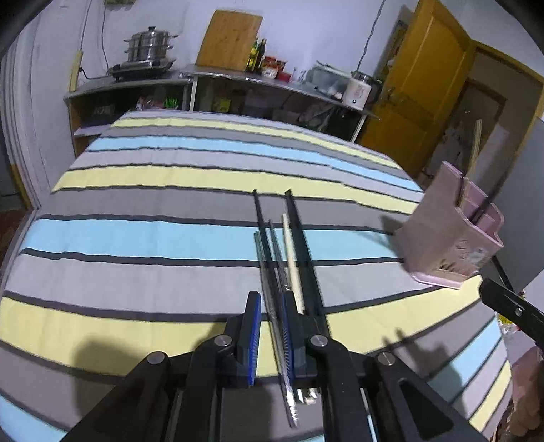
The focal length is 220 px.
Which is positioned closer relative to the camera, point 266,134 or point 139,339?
point 139,339

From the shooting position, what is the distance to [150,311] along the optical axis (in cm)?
13.9

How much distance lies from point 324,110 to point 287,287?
153.5cm

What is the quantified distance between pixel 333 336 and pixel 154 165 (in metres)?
0.294

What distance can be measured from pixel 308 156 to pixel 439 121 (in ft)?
6.126

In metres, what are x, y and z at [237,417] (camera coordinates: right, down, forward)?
(-0.024, 0.130, 0.101)

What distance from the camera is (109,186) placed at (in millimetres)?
216

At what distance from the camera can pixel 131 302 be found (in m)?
0.138

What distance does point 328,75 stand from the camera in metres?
1.174

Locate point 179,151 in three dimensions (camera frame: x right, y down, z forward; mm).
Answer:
(-140, -108, 303)

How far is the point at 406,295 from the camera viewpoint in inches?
8.50

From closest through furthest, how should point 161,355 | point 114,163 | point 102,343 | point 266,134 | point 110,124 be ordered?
point 161,355 → point 102,343 → point 114,163 → point 266,134 → point 110,124

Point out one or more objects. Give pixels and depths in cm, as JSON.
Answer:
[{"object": "striped table", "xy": [151, 234], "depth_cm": 18.8}, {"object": "holder", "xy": [451, 238], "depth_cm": 19.6}, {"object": "steel counter", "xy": [269, 81], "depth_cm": 102.2}, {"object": "yellow door", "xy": [426, 84], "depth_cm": 109.7}, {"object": "metal chopstick", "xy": [273, 322], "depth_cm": 16.1}]

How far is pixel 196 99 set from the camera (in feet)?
3.812

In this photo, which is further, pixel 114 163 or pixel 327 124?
pixel 327 124

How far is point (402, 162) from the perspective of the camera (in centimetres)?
165.9

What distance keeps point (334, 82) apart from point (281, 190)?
132.8 centimetres

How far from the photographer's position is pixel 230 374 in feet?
0.207
